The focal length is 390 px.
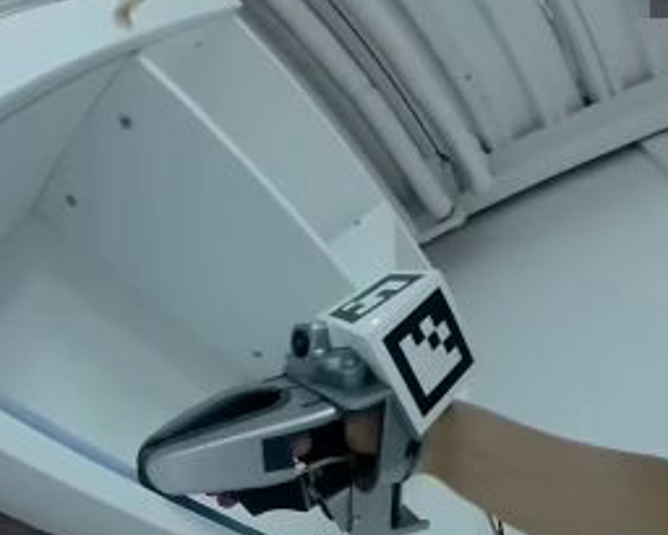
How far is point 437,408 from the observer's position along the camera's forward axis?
0.664ft

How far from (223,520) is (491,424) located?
186 millimetres

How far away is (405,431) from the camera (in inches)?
7.61

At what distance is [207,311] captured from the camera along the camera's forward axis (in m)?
0.51

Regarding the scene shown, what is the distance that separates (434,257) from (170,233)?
1.36m

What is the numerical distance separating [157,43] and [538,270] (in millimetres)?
1281

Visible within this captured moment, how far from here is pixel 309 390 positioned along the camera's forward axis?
220 millimetres

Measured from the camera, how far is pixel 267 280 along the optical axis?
0.47 metres

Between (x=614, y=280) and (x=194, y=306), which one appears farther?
(x=614, y=280)

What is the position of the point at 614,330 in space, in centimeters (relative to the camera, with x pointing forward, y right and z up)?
(100.6, 78.2, -12.7)

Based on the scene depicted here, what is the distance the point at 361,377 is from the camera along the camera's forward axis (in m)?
0.20

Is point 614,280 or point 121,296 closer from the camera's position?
point 121,296

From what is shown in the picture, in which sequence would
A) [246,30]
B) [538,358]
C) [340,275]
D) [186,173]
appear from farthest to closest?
1. [538,358]
2. [246,30]
3. [340,275]
4. [186,173]

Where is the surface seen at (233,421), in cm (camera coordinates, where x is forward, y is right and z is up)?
(18.7, -5.1, -7.7)

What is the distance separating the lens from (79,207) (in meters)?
0.42

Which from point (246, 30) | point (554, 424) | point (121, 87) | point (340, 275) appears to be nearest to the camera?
point (121, 87)

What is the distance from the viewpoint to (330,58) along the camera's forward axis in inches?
46.44

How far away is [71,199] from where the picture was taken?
41.1 cm

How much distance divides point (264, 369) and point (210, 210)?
10.39 inches

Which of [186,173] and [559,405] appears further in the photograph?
[559,405]

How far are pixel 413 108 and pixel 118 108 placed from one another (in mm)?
1213

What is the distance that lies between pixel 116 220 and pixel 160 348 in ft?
0.57

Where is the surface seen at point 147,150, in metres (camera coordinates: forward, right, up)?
(0.378, -0.178, 0.124)
